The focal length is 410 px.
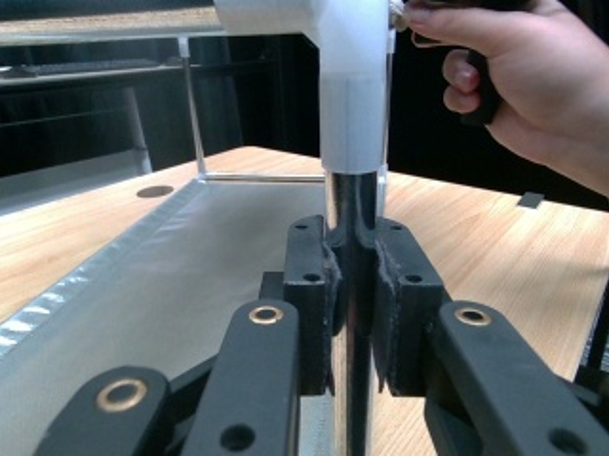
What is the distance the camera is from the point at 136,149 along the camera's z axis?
1.883 metres

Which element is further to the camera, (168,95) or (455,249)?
(168,95)

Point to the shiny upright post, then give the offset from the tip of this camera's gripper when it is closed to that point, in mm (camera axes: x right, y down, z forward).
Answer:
[354, 217], offset (1, -10, -25)

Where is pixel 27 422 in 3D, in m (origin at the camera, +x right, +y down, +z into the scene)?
(-0.155, 0.109, 0.229)

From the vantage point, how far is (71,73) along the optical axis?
134.3 centimetres

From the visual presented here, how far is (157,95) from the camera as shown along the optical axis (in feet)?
6.593

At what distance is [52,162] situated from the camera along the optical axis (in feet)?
5.763

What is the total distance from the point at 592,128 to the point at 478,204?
0.251 metres

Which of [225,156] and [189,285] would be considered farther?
[225,156]

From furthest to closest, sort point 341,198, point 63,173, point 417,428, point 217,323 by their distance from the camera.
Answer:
1. point 63,173
2. point 217,323
3. point 417,428
4. point 341,198

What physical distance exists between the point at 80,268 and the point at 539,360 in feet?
1.324

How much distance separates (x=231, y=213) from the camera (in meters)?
0.491

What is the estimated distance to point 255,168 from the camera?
66.0cm

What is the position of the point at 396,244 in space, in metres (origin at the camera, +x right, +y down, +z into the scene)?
(0.021, 0.004, 0.093)

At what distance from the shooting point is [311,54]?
60.10 inches

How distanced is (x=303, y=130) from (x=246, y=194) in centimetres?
112.9

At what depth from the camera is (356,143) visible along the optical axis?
8.3 centimetres

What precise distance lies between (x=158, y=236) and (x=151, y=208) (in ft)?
0.307
